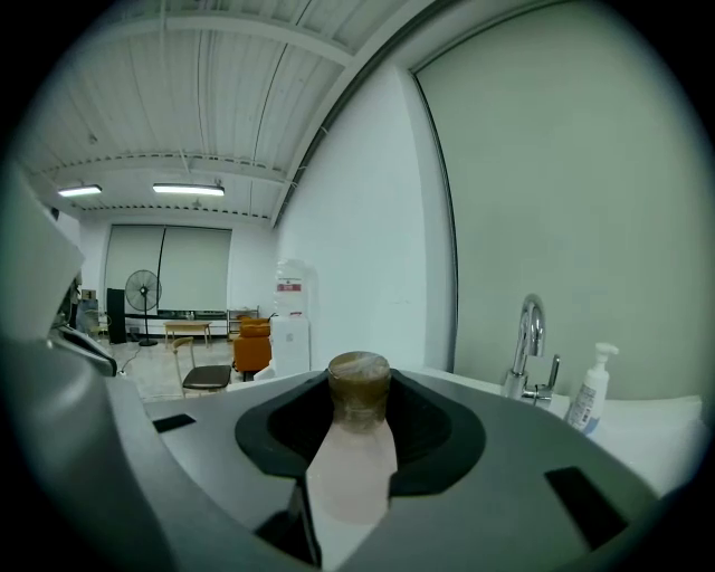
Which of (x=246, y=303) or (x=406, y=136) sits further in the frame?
(x=246, y=303)

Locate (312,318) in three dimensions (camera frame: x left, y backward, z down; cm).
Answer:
(38.0, -131.2, 25.9)

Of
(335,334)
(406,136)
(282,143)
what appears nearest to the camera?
(406,136)

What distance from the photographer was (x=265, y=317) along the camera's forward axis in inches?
143.83

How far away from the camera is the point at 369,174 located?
75.6 cm

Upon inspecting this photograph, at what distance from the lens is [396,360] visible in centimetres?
56.1

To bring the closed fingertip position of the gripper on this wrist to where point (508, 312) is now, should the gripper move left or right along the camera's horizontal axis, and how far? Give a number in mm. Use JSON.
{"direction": "right", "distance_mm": 454}

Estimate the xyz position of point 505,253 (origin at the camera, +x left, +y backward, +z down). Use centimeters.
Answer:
(-45.1, -42.4, -10.4)

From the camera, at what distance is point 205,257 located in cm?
306.0

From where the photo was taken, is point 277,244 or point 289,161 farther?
point 277,244

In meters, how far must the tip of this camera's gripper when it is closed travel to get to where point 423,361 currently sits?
0.451

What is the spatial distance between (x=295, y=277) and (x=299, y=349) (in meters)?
0.586

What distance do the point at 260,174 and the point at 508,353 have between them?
317.3cm

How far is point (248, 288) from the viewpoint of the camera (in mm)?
3506

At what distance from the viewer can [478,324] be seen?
0.480 meters

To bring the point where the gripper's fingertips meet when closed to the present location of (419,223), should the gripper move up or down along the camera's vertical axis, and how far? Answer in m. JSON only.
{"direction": "up", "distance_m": 0.255}

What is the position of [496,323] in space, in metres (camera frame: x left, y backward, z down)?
(-0.424, -0.434, 0.114)

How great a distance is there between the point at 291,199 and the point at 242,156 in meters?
1.024

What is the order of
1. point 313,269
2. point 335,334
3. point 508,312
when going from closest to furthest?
point 508,312 < point 335,334 < point 313,269

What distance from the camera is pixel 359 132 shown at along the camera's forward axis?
2.876ft

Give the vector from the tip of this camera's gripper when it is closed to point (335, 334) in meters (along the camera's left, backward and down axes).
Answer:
(0.134, -0.856, 0.228)

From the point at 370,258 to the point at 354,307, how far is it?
0.816ft

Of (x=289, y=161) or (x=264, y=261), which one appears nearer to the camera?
(x=289, y=161)

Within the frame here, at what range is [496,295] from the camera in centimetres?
44.2

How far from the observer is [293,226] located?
7.145 feet

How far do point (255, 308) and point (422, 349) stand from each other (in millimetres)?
4056

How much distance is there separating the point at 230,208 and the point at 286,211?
162.9 centimetres
